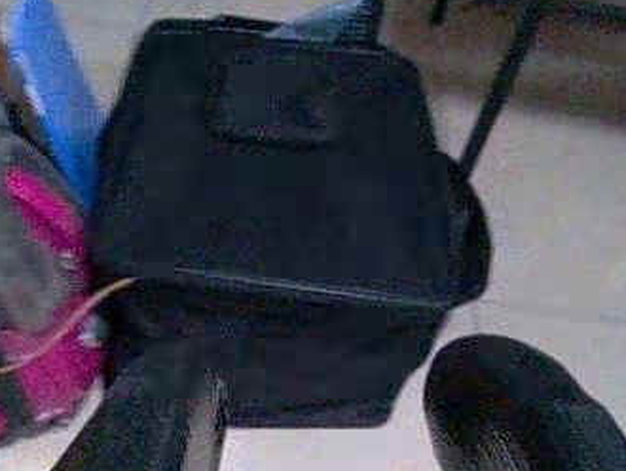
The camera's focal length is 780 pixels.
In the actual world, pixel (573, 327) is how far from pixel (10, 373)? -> 29.3 in
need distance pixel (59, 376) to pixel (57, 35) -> 18.1 in
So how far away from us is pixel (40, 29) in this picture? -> 34.9 in
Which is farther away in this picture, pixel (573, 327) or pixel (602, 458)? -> Pixel (573, 327)
